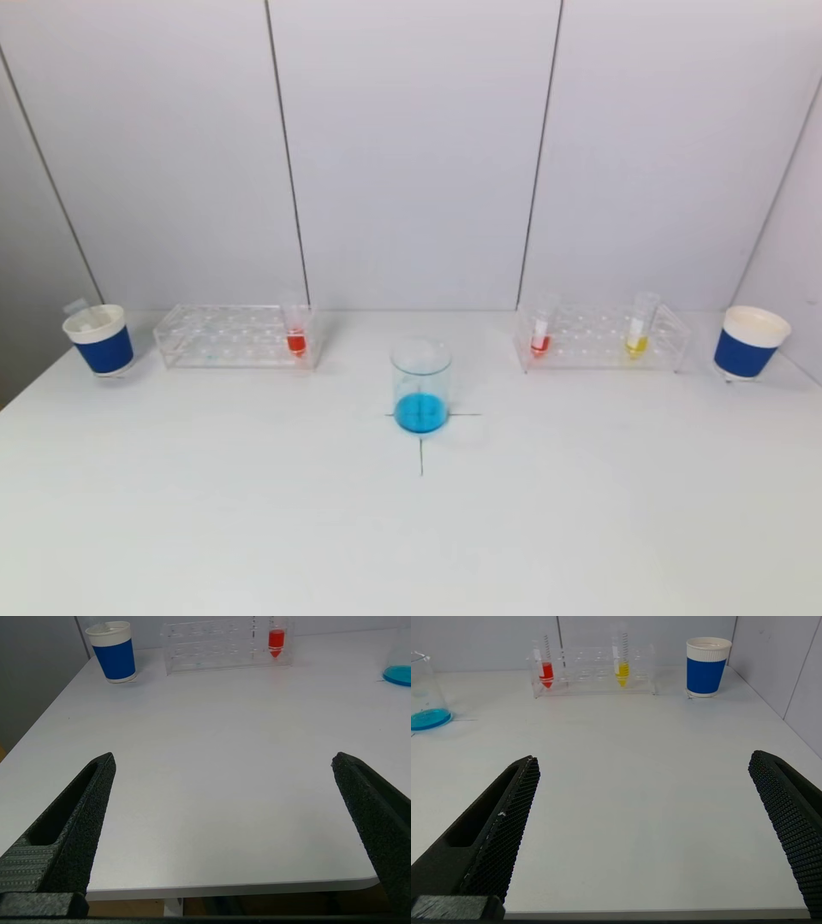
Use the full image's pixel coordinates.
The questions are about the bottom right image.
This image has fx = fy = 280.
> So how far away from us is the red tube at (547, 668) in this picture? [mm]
530 millimeters
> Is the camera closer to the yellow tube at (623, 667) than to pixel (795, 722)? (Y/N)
N
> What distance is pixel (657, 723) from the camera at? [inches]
17.6 inches
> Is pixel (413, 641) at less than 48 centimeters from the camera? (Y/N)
N
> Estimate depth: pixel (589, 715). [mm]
478 millimeters
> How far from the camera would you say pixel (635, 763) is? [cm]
36.3 centimeters
